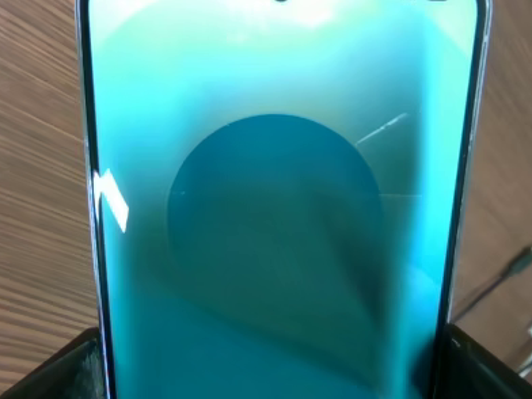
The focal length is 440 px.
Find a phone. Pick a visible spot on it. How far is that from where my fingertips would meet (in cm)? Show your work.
Where the fingertips would meet: at (266, 352), depth: about 9.5 cm
Phone: at (284, 67), depth: about 7.6 cm
Forward = object depth - fingertip depth = 7.6 - 9.5 = -1.9 cm
Right of the fingertips: about 0.3 cm
Down from the fingertips: about -5.6 cm
Straight-line distance = sqrt(forward^2 + right^2 + down^2) = sqrt((-1.9)^2 + 0.3^2 + (-5.6)^2) = 5.9 cm
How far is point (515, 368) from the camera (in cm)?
47.7
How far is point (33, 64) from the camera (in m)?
0.170
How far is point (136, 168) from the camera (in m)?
0.079
